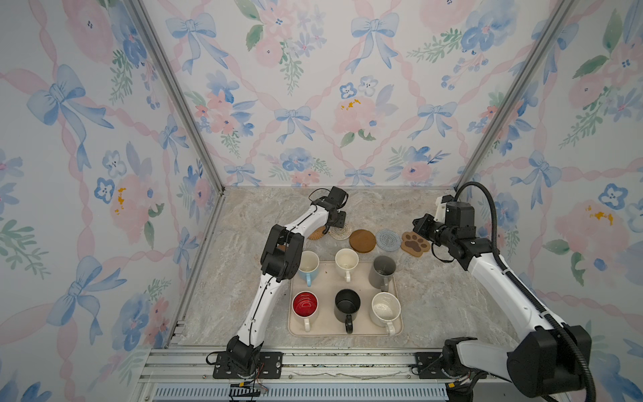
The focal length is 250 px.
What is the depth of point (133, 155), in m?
0.698
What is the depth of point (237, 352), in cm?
65.9
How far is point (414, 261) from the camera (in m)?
0.984
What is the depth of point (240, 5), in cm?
72.4
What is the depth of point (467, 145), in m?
1.081
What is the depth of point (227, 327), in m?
0.827
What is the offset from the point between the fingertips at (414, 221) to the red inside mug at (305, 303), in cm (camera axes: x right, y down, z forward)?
-36.7, 28.0, 0.9
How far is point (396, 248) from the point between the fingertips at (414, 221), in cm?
21.1
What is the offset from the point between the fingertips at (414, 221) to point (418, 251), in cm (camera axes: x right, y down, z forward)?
7.6, 12.7, 16.3
